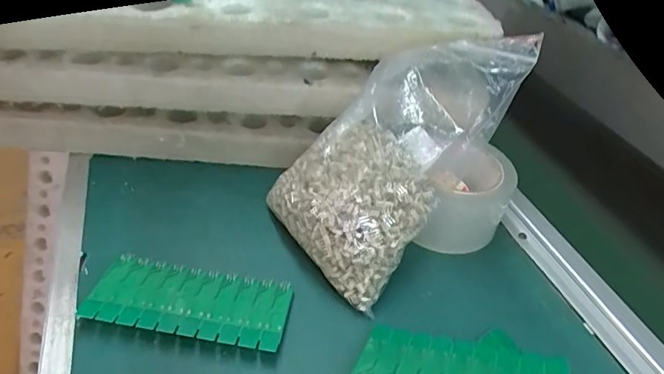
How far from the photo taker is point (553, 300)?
15.10 inches

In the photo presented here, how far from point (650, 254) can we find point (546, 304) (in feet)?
0.735

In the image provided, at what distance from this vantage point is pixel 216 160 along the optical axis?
0.476 metres

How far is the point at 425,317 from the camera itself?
365 mm

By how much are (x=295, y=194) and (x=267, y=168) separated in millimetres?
109

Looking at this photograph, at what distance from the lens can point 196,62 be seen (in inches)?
16.21

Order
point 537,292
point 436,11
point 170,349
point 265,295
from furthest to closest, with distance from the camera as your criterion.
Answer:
1. point 436,11
2. point 537,292
3. point 265,295
4. point 170,349

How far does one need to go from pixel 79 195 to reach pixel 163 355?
0.322 m

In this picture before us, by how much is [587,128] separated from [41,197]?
103.6cm

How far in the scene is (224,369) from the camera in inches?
12.28

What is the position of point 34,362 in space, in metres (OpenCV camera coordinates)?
(-0.676, 0.398, 1.064)

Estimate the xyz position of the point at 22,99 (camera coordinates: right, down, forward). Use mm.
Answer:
(-278, -79, 421)

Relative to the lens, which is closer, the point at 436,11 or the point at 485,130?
the point at 485,130

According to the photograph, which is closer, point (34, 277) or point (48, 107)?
point (48, 107)

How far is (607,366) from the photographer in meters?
0.344

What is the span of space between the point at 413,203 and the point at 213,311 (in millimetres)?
166

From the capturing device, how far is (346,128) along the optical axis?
1.223ft

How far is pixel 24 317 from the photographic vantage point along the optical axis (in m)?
1.049

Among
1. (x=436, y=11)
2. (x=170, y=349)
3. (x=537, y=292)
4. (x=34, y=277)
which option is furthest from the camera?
(x=34, y=277)

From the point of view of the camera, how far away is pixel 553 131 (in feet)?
1.752

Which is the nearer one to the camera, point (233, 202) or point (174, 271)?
point (174, 271)

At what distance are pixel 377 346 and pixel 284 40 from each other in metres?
0.283

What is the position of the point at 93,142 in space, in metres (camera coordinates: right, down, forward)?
(-0.232, -0.044, 0.456)
